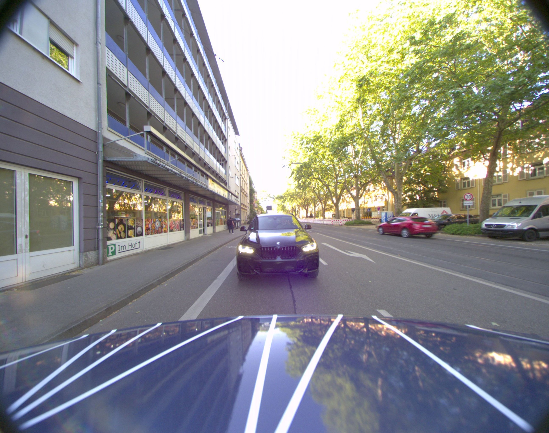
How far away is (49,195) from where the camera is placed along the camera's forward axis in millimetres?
4581

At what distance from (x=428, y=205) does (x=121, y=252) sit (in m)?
36.1

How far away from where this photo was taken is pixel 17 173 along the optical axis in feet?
12.7

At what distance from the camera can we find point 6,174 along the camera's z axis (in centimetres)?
378

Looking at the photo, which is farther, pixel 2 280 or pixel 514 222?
pixel 514 222

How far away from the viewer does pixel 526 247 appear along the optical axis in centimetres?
960

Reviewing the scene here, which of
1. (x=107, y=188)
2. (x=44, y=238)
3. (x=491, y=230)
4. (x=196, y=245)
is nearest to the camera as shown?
(x=44, y=238)

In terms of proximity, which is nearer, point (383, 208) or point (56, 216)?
point (56, 216)

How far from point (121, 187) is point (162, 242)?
9.70 ft

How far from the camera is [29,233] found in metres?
4.17

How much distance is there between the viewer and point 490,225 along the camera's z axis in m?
11.9

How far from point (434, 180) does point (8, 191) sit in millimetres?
37378

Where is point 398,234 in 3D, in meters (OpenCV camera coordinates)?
(8.59, 1.13, 13.44)

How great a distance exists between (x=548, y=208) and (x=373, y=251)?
11.2 metres

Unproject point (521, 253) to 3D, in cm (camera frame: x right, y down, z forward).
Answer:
(985, 140, 772)

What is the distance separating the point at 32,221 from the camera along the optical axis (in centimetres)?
423

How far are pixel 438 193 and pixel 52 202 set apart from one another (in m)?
42.0

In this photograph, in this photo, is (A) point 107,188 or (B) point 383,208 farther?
(B) point 383,208

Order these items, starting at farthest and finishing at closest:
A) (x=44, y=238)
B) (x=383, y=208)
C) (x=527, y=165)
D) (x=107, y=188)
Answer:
(x=383, y=208) > (x=527, y=165) > (x=107, y=188) > (x=44, y=238)

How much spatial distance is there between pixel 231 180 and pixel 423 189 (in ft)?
95.6

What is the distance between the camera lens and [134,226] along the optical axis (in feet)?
24.3

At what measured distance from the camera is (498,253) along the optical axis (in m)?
7.79

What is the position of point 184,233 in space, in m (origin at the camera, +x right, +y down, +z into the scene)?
(-5.59, 0.94, 11.78)
